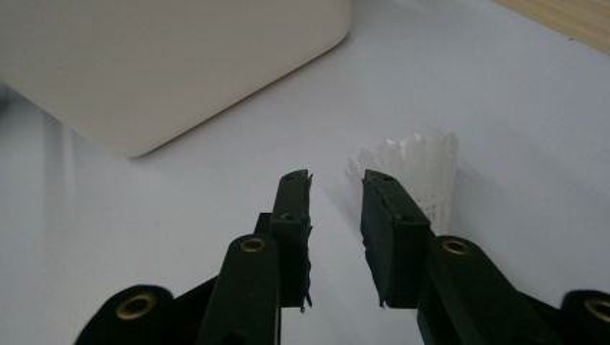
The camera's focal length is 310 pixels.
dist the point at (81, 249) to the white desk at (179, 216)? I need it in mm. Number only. 80
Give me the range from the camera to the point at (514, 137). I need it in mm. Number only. 201
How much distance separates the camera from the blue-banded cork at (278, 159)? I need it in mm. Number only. not in view
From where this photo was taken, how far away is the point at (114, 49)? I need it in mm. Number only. 186
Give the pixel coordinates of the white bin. (146, 65)
